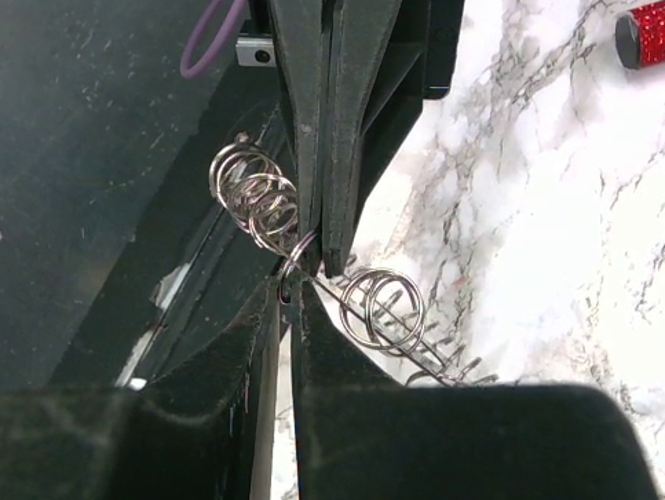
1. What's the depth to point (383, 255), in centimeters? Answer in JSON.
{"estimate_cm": 37.8}
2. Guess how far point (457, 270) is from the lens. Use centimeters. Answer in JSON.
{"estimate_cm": 36.3}
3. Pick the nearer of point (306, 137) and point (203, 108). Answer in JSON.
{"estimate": "point (306, 137)"}
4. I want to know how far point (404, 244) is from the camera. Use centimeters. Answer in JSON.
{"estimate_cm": 37.7}
